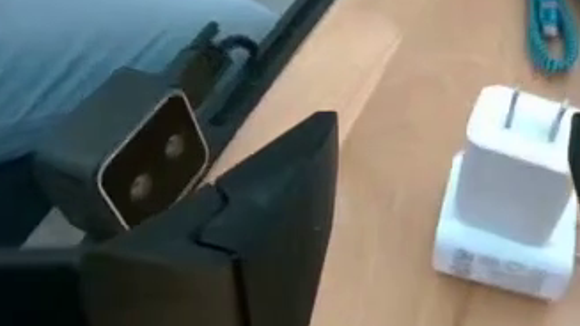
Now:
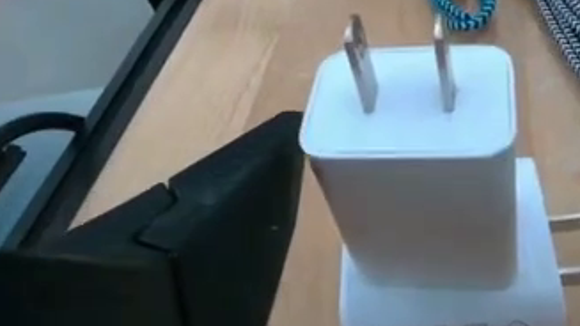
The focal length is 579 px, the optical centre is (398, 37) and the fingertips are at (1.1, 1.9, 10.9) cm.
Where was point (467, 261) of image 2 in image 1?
[523, 225]
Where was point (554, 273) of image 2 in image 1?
[570, 252]
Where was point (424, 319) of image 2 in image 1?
[486, 250]
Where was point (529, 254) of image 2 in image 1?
[559, 233]
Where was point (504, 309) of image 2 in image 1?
[535, 259]
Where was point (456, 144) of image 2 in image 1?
[548, 161]
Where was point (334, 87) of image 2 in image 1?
[490, 108]
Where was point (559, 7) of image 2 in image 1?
out of view
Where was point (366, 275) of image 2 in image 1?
[459, 215]
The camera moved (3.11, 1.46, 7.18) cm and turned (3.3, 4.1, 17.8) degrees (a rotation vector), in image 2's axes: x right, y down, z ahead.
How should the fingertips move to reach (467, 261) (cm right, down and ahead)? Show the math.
Match in image 1: (523, 225)
Lens distortion: small
Without the rotation = (523, 225) rotated by (-3.3, -4.1, -17.8) degrees = (539, 217)
Shift in x = 539 - 467 = 72 px
Pixels from centre = 539 - 398 = 141 px
Depth = (focal length * move right - pixels from centre * move ahead) / shift = (579 * 3.11 - 141 * 7.18) / 72 = (1800.69 - 1012.38) / 72 = 788.31 / 72 = 10.9 cm
Right of the camera = (x - centre x) * depth / focal length = (467 - 398) * 10.9 / 579 = 1.3 cm
Down from the camera = (y - centre y) * depth / focal length = (261 - 37) * 10.9 / 579 = 4.2 cm
Offset = (right, down, depth) - fingertips = (1.3, 4.2, 10.9) - (1.1, 1.9, 10.9) = (0.2, 2.3, 0.0) cm
Between the fingers? no
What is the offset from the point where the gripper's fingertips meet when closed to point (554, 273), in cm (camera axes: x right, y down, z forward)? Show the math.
Match in image 1: (570, 252)
Lens distortion: small
Without the rotation = (570, 252) rotated by (-3.3, -4.1, -17.8) degrees = (591, 228)
Shift in y = 228 - 273 = -45 px
Pixels from centre = 228 - 37 = 191 px
Depth = (focal length * move down - pixels from centre * move ahead) / shift = (579 * 1.46 - 191 * 7.18) / (-45) = (845.34 - 1371.38) / (-45) = -526.04 / (-45) = 11.7 cm
Right of the camera = (x - centre x) * depth / focal length = (554 - 398) * 11.7 / 579 = 3.2 cm
Down from the camera = (y - centre y) * depth / focal length = (273 - 37) * 11.7 / 579 = 4.8 cm
Offset = (right, down, depth) - fingertips = (3.2, 4.8, 11.7) - (1.1, 1.9, 10.9) = (2.1, 2.9, 0.8) cm
Between the fingers? no
